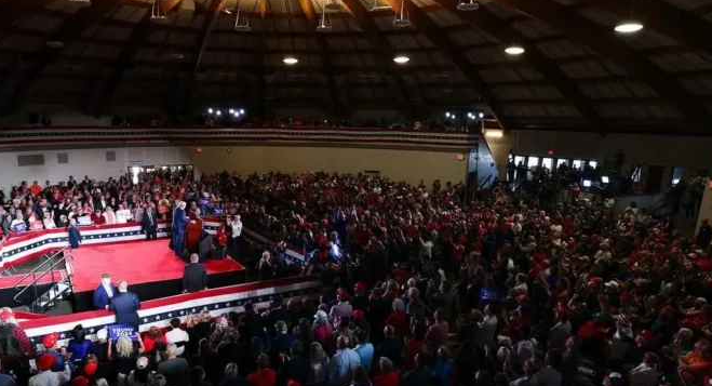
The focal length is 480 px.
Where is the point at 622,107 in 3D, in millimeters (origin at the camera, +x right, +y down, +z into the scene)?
(11808, -3830, 22869)

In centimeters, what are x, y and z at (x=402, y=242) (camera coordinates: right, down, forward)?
(114, 127, 1253)

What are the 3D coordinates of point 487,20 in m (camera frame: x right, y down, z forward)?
(4.48, -5.99, 17.16)

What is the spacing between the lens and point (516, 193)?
2343 centimetres

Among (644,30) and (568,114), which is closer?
(644,30)

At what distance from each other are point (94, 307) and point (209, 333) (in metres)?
4.33

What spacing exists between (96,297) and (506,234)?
1095cm

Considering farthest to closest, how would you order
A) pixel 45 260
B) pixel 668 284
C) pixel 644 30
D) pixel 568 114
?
pixel 568 114 → pixel 644 30 → pixel 45 260 → pixel 668 284

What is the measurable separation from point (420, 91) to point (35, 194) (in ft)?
66.7

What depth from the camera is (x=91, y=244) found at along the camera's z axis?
52.5 feet

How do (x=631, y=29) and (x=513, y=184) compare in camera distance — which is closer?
(x=631, y=29)

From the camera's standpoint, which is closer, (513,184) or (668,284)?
(668,284)

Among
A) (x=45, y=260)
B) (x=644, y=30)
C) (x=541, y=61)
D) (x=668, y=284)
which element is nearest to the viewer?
(x=668, y=284)

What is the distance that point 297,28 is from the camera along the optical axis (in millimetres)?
23088

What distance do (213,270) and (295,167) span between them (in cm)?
1630

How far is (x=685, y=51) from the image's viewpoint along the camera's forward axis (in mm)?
16866

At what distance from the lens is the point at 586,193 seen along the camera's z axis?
74.9 ft

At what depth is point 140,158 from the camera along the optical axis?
25.8 m

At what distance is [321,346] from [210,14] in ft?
52.7

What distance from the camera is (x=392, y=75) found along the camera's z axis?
27016 millimetres

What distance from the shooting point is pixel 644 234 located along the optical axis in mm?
15533

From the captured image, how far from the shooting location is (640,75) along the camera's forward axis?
17389 millimetres

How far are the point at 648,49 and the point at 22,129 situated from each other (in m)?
26.1
